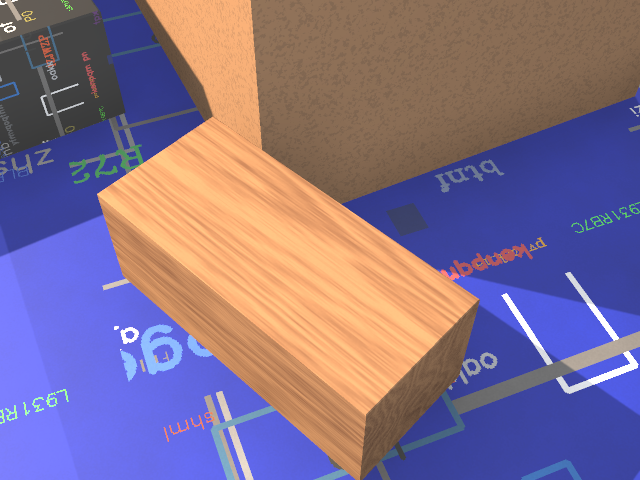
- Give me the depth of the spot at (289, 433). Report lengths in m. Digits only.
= 0.285
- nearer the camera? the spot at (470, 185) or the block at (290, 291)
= block at (290, 291)
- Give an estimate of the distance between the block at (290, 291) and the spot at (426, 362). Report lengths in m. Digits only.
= 0.049
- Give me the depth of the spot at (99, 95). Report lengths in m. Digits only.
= 0.375
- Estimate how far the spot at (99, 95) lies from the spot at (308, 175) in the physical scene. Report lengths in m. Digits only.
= 0.116
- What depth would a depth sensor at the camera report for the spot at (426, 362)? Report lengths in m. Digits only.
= 0.253
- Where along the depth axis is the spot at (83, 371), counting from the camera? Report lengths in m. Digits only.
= 0.301
